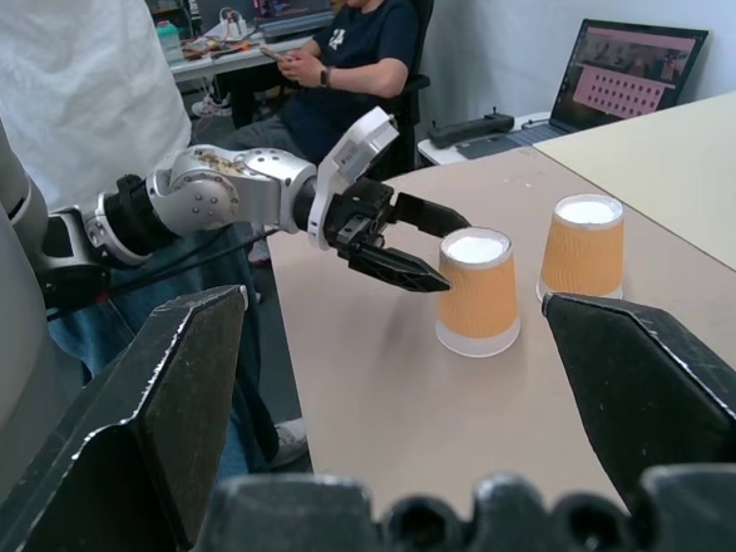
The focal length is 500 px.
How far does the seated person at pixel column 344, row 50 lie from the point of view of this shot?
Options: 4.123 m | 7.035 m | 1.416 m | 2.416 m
1.416 m
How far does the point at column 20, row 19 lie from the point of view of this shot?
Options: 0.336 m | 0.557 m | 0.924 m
0.557 m
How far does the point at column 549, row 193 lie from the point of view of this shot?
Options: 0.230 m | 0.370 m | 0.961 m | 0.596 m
0.596 m
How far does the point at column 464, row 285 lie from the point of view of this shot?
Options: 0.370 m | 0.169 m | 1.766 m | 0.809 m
0.370 m
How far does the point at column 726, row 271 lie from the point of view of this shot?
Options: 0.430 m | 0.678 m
0.430 m
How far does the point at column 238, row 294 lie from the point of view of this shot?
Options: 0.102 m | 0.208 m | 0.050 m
0.102 m
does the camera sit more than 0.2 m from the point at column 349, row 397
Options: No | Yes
Yes
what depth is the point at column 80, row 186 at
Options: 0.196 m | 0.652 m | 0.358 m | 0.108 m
0.652 m
